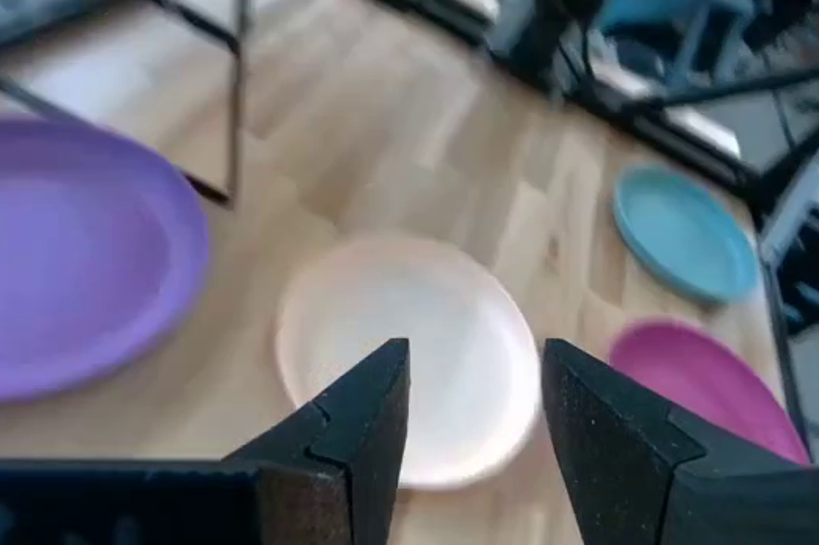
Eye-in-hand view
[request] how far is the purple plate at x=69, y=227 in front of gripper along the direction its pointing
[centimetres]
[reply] ~21.4 cm.
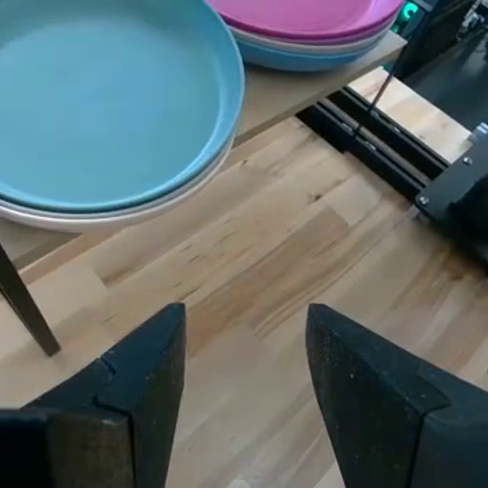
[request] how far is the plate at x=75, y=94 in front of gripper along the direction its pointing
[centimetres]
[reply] ~18.5 cm.
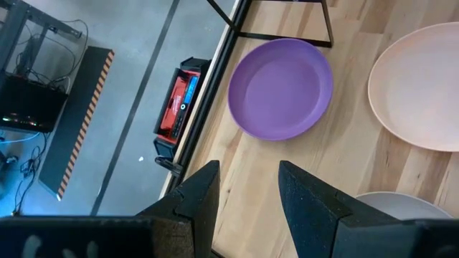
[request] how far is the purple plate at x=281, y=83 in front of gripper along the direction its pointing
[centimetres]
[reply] ~35.6 cm.
